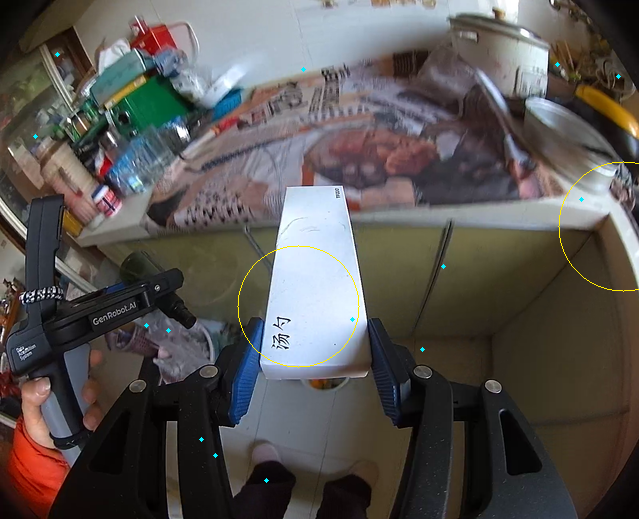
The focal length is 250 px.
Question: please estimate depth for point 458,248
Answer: 33.8 cm.

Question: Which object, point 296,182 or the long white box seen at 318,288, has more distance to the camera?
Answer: Point 296,182.

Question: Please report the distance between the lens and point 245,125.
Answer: 48.7 cm.

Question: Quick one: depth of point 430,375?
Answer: 7.1 cm.

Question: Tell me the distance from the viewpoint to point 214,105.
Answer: 52.1 cm.

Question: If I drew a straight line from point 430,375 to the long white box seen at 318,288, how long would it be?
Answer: 7.2 cm.

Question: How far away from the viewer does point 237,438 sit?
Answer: 76.6 cm.

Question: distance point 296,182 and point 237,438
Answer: 96.6 cm.

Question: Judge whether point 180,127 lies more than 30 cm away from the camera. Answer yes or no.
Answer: Yes.

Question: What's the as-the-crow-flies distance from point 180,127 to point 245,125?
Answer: 16.0 cm.

